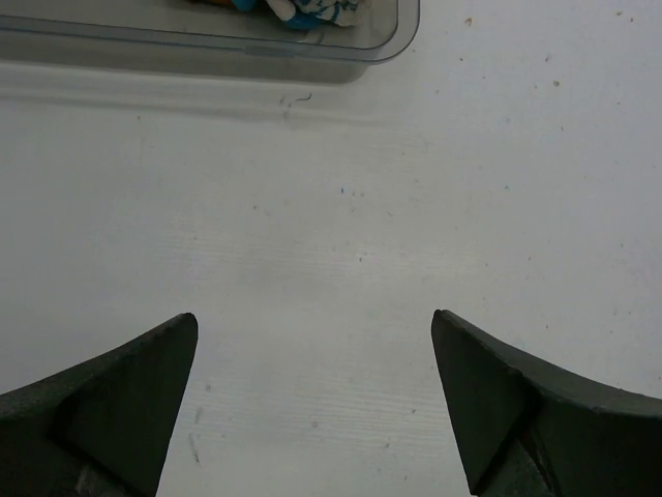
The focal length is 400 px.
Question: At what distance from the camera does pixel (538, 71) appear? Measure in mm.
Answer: 401 millimeters

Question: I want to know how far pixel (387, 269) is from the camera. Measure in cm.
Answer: 35.7 centimeters

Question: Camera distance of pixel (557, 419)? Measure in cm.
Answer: 6.9 centimeters

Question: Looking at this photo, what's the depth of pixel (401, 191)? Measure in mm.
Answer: 367 millimeters

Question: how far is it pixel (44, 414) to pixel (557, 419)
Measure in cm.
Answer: 8.9 centimeters

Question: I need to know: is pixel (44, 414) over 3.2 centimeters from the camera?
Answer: Yep

